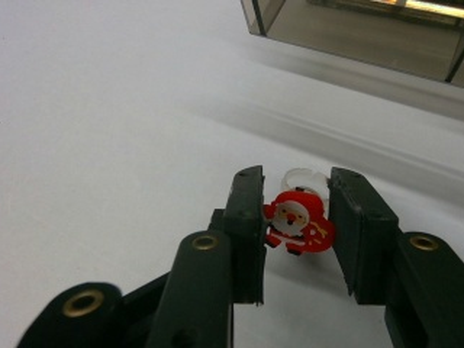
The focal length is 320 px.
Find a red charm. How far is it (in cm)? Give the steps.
Position in the image: (299, 228)
Opposite edges: (298, 191), (301, 253)
Size in pixels = sqrt((301 - 298)**2 + (253 - 191)**2) = 62 px
Physical size ~ 1.8 cm
Depth = focal length * physical size / size in pixels = 320 * 1.8 / 62 = 9.3 cm
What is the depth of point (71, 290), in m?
0.059
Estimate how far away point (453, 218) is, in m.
0.120
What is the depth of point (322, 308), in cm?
11.3
